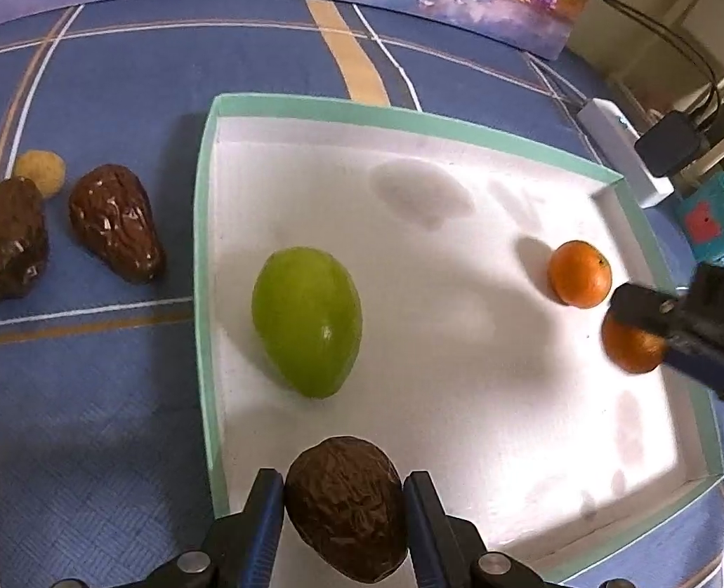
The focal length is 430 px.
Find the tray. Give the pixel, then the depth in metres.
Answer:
(472,130), 0.236 metres

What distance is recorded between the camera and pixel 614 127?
34.7cm

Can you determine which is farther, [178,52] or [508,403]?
[178,52]

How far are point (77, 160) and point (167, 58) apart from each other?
9.9 cm

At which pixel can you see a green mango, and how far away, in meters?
[307,330], 0.138 meters

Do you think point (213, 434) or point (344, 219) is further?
point (344, 219)

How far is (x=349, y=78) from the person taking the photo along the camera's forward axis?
25.6 cm

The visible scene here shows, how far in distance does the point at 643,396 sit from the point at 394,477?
0.207 m

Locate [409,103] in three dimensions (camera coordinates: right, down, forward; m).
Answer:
(0.032, -0.125, 0.262)

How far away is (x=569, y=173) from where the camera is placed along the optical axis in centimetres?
27.8

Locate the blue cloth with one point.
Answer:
(84,401)

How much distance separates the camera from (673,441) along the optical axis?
0.223 m

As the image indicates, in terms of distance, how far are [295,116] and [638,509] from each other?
285 mm

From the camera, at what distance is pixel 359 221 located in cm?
20.7

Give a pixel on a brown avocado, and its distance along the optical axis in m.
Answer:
[346, 519], 0.098 m

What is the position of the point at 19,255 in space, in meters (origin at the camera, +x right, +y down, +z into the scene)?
(-0.125, -0.021, 0.123)

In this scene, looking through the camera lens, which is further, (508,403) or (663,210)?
(663,210)

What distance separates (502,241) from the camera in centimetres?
23.6

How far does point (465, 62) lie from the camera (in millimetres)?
336

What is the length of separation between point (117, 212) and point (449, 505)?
17.7 centimetres

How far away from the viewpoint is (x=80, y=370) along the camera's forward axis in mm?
136
